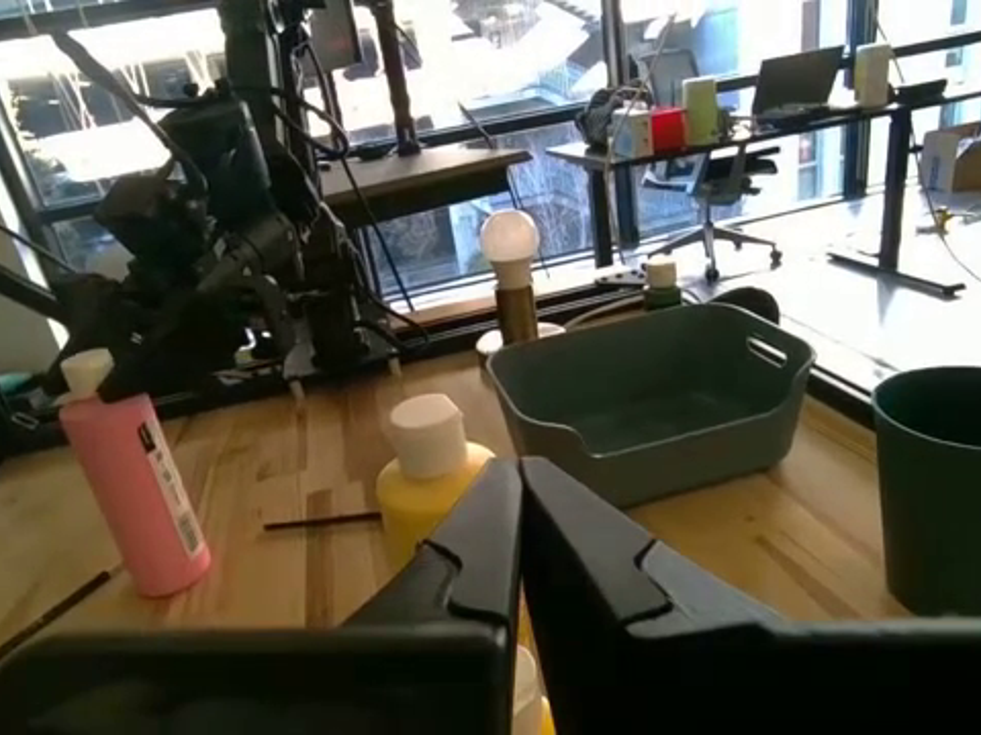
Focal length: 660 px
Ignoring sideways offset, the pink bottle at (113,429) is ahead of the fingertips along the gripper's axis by 25cm.
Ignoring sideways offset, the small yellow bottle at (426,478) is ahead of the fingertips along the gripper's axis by 12cm.
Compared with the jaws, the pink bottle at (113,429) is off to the left.
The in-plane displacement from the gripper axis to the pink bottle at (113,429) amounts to 22cm to the left and 12cm down.
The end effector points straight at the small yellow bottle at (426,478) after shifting 3cm to the left and 7cm down.
